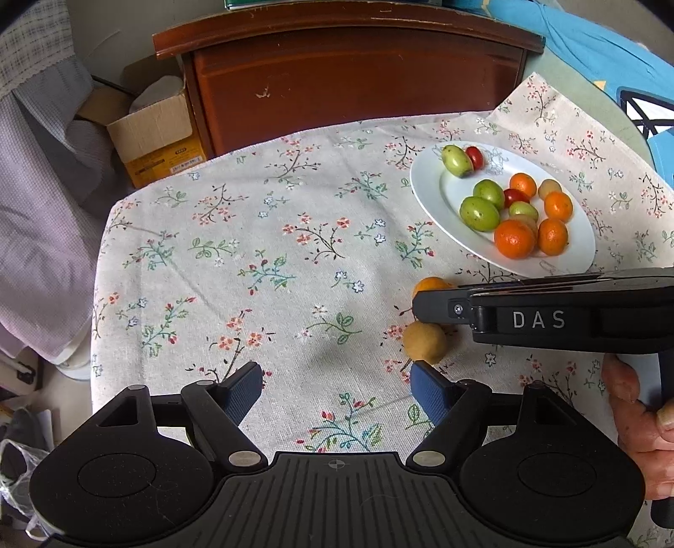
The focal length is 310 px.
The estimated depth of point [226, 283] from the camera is 22 centimeters.
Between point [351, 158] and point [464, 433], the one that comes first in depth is point [464, 433].
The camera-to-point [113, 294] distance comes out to 21 centimeters.
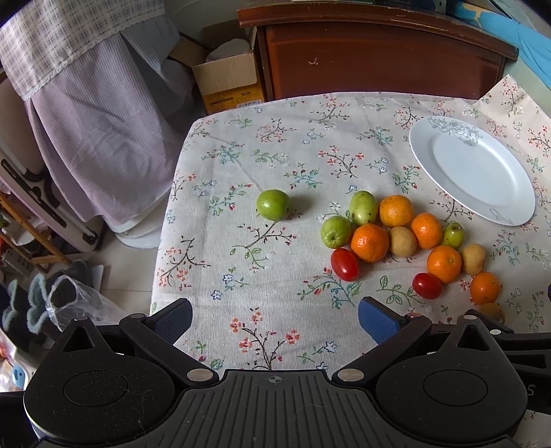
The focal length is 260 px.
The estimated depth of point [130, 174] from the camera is 47 centimeters.
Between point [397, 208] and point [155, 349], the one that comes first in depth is point [155, 349].
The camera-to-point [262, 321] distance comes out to 19 centimeters.
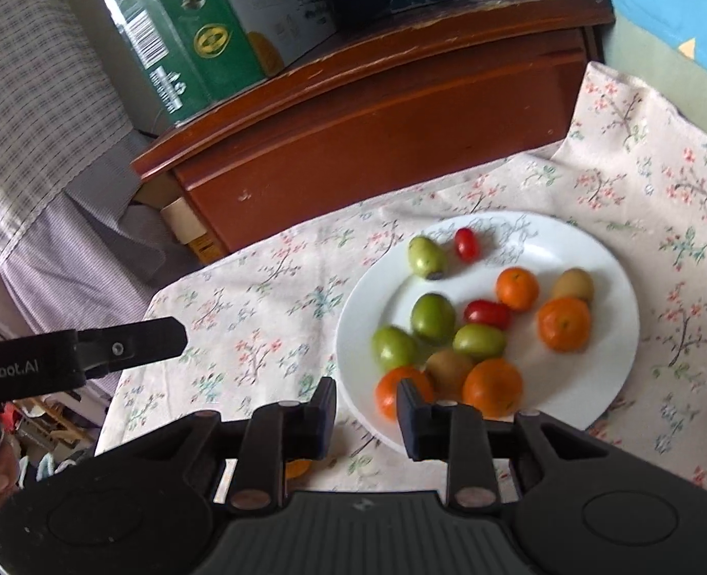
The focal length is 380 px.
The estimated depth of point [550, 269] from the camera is 24 centimeters.
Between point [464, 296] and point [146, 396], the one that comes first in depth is point [464, 296].
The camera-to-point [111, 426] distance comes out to 32 centimeters.
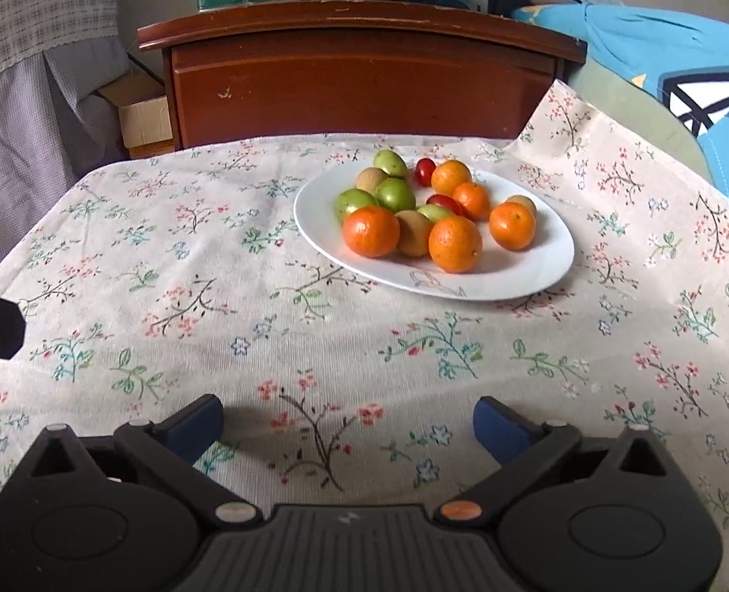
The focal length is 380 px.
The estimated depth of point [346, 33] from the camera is 32 centimeters.
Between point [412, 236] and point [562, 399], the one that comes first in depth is point [562, 399].
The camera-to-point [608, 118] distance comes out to 29 centimeters.
